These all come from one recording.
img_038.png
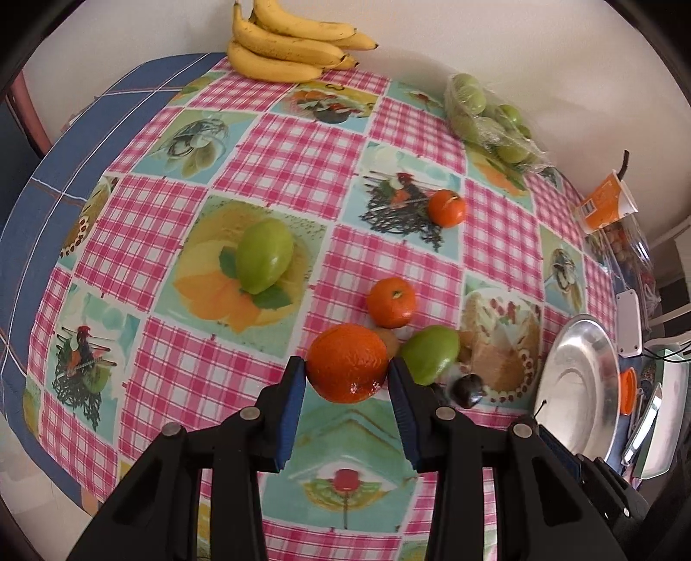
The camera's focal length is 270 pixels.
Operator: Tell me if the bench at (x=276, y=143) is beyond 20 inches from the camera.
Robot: no
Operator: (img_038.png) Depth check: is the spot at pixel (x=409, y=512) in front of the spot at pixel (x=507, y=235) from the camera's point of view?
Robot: yes
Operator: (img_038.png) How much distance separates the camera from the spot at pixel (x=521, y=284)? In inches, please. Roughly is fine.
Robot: 9 inches
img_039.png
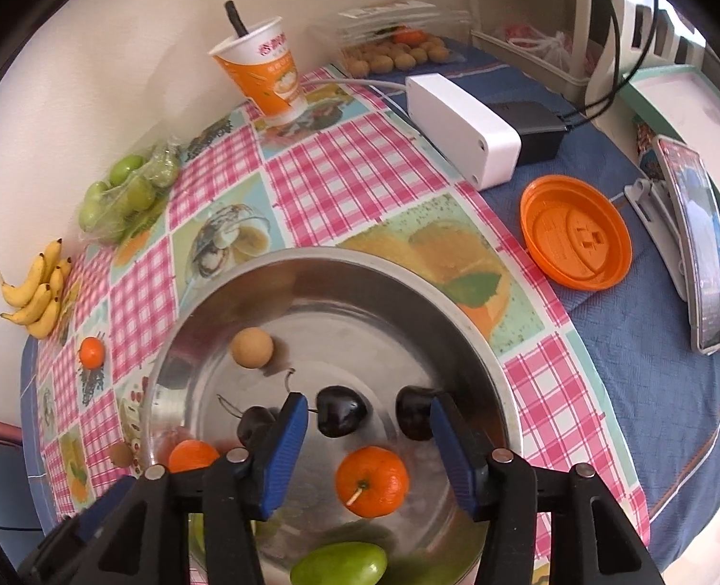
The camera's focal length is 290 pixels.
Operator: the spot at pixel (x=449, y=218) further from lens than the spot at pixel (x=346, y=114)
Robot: no
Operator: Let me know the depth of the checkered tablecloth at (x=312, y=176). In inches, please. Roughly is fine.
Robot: 9 inches
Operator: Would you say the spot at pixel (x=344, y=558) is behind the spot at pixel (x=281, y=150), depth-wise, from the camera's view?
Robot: no
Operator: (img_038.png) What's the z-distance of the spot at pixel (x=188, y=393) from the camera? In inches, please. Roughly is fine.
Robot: 6 inches
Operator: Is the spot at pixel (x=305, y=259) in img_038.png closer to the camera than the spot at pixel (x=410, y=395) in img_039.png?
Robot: no
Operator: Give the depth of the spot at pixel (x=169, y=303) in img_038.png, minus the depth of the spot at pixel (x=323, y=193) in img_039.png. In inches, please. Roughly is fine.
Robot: -2 inches
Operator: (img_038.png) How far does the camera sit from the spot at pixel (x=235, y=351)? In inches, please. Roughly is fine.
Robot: 7 inches
